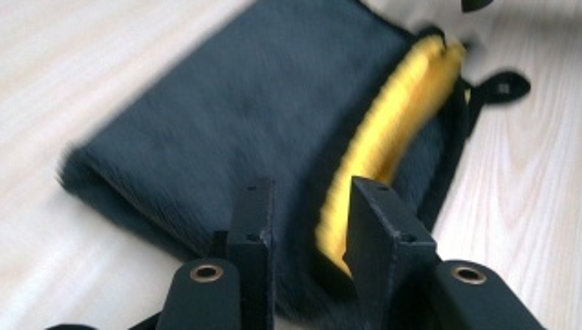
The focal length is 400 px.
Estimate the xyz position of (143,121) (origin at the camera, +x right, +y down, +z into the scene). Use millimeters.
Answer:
(-68, -20, 181)

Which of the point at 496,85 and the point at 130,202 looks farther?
the point at 496,85

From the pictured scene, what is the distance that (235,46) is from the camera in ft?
0.745

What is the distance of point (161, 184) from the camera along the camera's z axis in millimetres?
163

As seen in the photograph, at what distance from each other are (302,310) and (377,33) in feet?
0.602

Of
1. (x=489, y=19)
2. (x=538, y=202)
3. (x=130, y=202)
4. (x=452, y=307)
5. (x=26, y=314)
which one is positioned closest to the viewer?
(x=452, y=307)

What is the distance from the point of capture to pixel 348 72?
0.765 feet

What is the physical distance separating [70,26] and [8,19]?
1.37 inches

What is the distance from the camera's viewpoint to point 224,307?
0.205ft

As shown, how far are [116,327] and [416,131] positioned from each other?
6.49 inches

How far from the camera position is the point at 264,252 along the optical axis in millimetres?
78

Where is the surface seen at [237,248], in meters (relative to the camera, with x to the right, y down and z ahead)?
(-0.011, 0.016, 0.077)

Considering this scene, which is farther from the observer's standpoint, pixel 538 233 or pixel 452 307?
pixel 538 233

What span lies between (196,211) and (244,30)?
12.5 cm

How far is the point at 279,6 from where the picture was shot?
255mm

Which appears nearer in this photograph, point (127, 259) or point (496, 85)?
point (127, 259)

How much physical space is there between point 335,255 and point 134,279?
79 mm

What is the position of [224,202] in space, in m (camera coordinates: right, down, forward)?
(-0.029, 0.016, 0.168)

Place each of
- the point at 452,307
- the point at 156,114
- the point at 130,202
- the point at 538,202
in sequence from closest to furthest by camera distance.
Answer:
the point at 452,307 < the point at 130,202 < the point at 156,114 < the point at 538,202

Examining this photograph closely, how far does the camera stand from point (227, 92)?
8.14 inches

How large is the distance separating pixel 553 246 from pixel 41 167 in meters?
0.245

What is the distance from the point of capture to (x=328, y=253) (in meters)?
0.150

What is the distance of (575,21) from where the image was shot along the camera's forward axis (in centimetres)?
34.4
